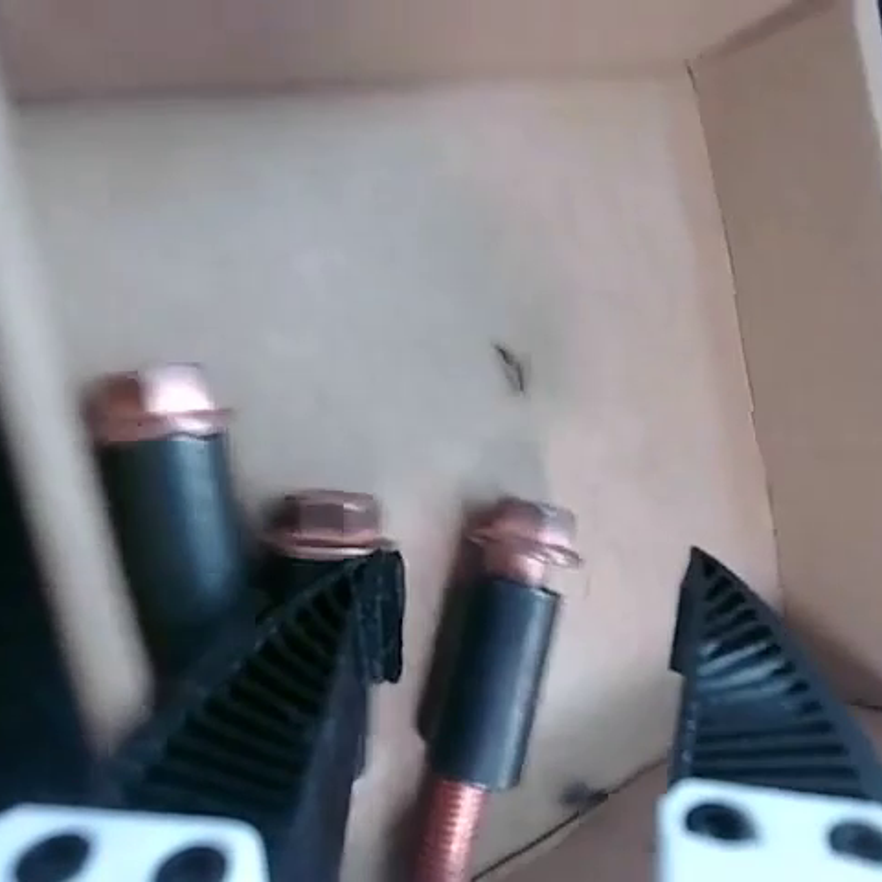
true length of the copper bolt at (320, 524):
0.020 m
